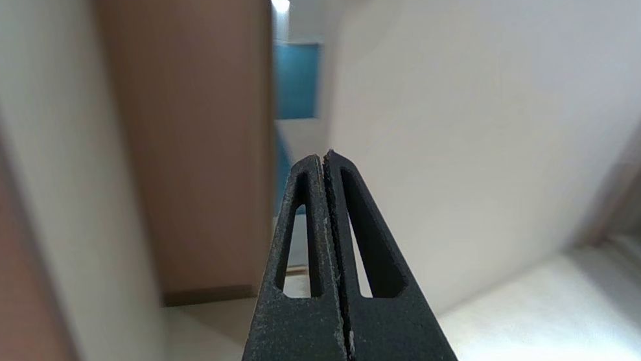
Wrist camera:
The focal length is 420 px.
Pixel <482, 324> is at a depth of 106.9 centimeters.
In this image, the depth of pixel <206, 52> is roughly 80.1 centimeters.
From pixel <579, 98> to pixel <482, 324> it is 56.1 centimeters.
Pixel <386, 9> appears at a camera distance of 55.9 centimeters.
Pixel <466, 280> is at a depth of 105.8 centimeters.
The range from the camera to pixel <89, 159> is 54.6 centimeters.
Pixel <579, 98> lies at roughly 85.9 centimeters from the camera.
